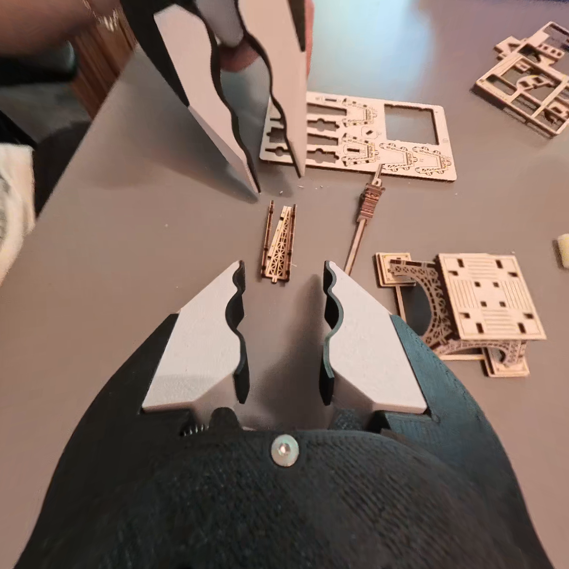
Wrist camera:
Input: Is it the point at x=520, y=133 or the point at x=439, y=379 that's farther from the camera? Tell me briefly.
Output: That would be the point at x=520, y=133.
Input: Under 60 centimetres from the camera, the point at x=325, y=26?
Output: Yes.
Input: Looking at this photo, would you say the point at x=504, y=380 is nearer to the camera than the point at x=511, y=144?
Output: Yes.
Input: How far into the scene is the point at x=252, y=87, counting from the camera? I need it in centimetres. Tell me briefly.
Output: Roughly 22.9 centimetres from the viewpoint.
